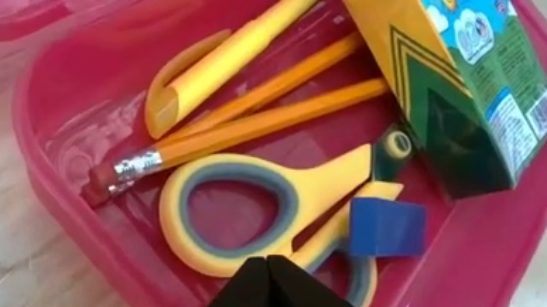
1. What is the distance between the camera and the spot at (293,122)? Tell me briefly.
Close to 17.4cm.
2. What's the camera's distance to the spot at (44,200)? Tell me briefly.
It's roughly 12.3cm from the lens.
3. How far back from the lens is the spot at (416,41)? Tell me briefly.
Around 18.2cm.
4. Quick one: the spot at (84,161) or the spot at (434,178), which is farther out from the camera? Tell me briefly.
I think the spot at (434,178).
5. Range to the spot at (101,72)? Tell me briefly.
Estimated at 14.5cm.
